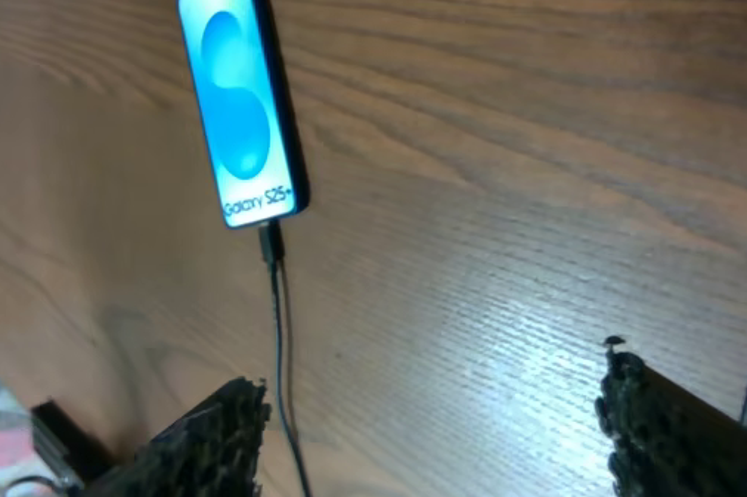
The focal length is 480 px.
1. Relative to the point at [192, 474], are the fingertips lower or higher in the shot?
higher
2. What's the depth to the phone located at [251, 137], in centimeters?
28.5 centimetres
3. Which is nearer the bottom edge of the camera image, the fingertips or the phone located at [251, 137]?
the fingertips
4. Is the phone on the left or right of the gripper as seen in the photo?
left
